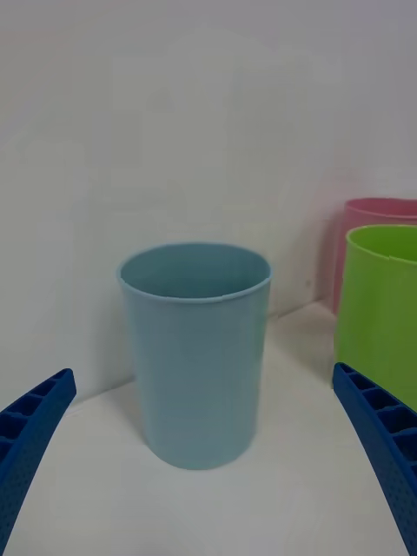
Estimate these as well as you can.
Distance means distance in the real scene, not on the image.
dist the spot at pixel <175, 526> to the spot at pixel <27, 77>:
0.47 metres.
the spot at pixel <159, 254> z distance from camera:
0.42 metres.
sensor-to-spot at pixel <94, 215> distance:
0.42 metres.
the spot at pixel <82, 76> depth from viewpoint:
0.37 metres.
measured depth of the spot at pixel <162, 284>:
0.43 metres.
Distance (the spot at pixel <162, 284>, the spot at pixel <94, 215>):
0.12 metres.
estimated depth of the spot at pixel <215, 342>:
0.32 metres.
